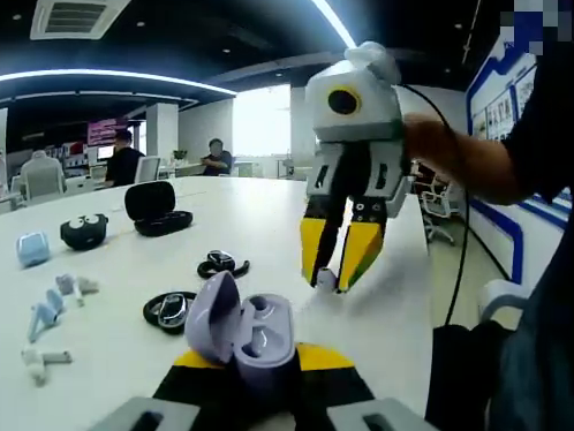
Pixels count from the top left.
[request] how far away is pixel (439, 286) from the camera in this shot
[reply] Approximately 1.49 m.
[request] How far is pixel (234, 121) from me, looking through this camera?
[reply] Approximately 5.57 m.
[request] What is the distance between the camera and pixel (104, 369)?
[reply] Approximately 0.08 m.
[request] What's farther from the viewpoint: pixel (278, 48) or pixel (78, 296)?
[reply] Pixel (278, 48).
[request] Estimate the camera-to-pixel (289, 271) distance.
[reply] Approximately 0.22 m.
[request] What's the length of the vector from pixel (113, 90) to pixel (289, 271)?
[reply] Approximately 5.74 m.
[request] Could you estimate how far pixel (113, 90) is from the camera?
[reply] Approximately 3.70 m.
